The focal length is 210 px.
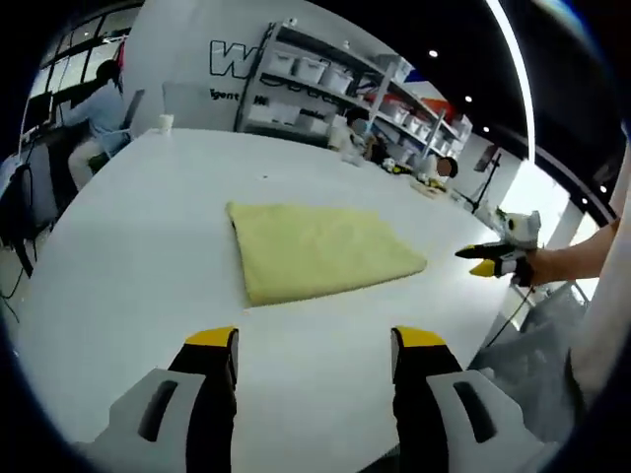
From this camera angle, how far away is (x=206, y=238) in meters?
0.274

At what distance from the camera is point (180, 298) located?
18.7 centimetres

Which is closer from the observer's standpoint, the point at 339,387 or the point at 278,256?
the point at 339,387

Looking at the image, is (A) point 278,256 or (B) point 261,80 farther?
(B) point 261,80

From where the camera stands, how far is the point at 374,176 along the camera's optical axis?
1.011 metres

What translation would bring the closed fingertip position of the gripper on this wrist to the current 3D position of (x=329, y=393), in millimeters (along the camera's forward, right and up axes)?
(37, 12, -102)

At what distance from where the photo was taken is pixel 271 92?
83.71 inches

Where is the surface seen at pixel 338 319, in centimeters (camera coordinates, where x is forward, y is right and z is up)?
(24.2, 2.3, -10.3)

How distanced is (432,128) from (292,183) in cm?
388.7

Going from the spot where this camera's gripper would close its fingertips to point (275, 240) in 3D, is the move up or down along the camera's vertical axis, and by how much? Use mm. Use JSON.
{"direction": "up", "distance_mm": 43}

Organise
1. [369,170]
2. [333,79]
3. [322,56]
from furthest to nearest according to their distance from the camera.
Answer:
[322,56]
[333,79]
[369,170]

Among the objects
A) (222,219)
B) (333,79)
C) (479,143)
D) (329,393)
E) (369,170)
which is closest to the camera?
(329,393)

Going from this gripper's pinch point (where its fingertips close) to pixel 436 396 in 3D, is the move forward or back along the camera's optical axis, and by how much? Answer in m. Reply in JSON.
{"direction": "back", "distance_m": 0.078}

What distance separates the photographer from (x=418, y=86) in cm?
296.0

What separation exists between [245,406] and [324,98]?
10.364 ft

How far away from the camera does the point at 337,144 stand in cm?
199.7

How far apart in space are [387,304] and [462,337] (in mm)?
167

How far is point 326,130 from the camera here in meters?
2.325

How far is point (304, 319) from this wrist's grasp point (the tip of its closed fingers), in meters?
0.114

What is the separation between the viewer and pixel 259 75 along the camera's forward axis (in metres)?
1.483

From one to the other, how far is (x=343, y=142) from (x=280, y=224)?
1882mm

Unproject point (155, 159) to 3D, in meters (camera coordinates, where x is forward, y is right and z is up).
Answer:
(0.422, -0.460, 0.216)

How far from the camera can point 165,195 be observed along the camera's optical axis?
31.5 centimetres

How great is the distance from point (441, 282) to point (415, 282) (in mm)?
90

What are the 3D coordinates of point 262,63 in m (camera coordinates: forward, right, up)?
(1.425, -0.538, 1.636)

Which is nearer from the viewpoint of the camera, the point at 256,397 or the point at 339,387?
the point at 256,397

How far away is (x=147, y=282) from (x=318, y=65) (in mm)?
2324
